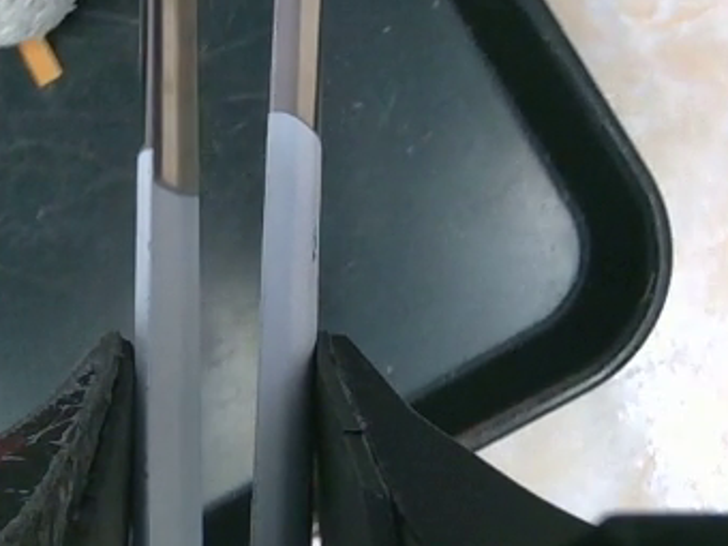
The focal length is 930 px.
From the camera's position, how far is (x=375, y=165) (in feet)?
0.84

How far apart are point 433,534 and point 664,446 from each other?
199 mm

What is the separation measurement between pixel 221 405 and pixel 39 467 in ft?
0.56

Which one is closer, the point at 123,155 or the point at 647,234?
the point at 647,234

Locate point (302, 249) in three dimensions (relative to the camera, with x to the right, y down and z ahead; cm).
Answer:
(-0.9, -0.3, 13.0)

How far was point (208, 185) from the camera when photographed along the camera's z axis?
25.7cm

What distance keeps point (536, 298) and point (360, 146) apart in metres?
0.06

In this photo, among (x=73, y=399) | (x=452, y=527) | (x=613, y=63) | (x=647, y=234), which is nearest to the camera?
(x=452, y=527)

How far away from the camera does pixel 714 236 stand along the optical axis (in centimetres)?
25.3

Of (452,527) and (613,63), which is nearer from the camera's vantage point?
(452,527)

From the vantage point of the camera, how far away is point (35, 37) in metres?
0.25

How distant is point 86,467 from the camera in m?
0.09

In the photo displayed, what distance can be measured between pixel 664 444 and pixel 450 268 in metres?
0.07

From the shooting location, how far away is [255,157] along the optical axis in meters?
0.26

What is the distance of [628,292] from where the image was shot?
0.24 m

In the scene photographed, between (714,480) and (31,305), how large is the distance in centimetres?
19.2

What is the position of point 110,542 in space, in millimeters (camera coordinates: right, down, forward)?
(-27, 29, 98)

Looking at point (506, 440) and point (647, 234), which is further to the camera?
point (506, 440)

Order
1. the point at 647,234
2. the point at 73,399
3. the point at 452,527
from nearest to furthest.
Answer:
the point at 452,527, the point at 73,399, the point at 647,234

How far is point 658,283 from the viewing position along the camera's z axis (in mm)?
231

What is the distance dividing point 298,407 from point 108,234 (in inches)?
5.95

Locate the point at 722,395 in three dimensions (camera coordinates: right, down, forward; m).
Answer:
(0.093, 0.031, 0.255)

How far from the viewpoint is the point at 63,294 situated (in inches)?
10.24
